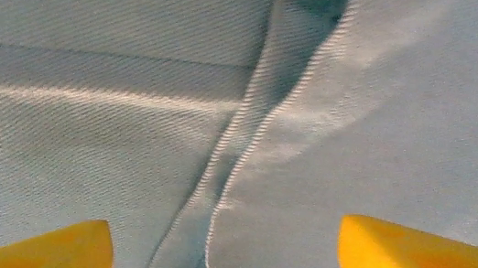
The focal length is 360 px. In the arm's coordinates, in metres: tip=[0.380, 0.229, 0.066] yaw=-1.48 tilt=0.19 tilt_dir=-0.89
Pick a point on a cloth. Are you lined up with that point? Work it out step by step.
Cloth: pixel (216, 103)
Where the gripper would land: (204, 152)
Offset right in the picture ≈ 0.005 m
Offset up in the picture ≈ 0.020 m
Picture right, in the arm's axes = (cos(yaw), sin(yaw)) = (cos(-1.48), sin(-1.48)) = (0.091, -0.996)
Picture up, in the arm's axes = (-sin(yaw), cos(yaw)) = (0.996, 0.091)
Move = offset right × picture right + offset up × picture up = 0.005 × (0.091, -0.996) + 0.020 × (0.996, 0.091) = (0.020, -0.003) m
Goal = tip + move = (0.380, 0.229) + (0.020, -0.003) = (0.400, 0.226) m
Length of the move = √(0.020² + (-0.003)²) = 0.02022 m
Lined up (within 0.02 m)? 0.02022 ≥ 0.02, so no
